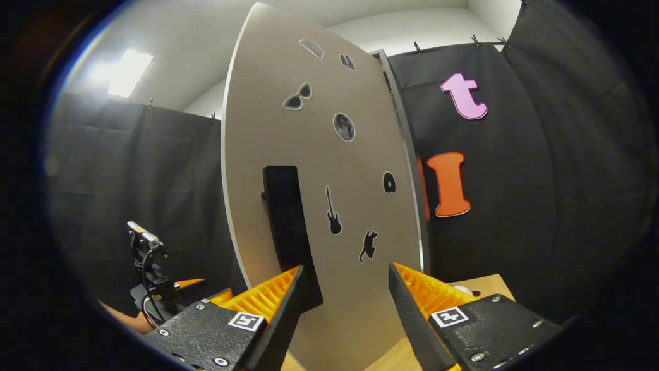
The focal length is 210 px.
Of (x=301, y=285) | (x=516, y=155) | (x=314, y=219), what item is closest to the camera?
(x=301, y=285)

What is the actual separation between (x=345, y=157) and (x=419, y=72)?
702 mm

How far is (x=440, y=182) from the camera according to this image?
584mm

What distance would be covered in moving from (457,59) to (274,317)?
951mm

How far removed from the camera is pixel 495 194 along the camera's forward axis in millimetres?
493

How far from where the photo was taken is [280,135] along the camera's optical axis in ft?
0.578

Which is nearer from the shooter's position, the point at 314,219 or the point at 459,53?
the point at 314,219

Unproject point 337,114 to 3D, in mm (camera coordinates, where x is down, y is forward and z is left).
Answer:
(-102, 242, -9)

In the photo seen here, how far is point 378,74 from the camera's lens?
0.368 m

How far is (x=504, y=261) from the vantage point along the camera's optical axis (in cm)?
47.2

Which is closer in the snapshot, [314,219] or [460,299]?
[460,299]

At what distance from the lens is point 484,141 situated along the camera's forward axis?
50.5 cm

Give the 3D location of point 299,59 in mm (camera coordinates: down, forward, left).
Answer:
(-180, 207, 41)

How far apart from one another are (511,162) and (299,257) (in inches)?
27.35

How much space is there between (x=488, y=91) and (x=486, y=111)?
100mm

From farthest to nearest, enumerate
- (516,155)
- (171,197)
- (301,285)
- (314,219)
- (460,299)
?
(171,197) > (516,155) > (314,219) > (301,285) > (460,299)

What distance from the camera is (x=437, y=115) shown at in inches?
23.46

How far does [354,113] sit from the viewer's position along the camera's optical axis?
26.9 cm

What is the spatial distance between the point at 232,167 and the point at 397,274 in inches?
5.81

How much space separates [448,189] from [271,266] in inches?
23.80

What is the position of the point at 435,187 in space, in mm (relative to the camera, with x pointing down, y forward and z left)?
(11, 600, -348)

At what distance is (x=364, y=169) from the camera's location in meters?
0.264

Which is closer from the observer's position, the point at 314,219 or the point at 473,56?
the point at 314,219
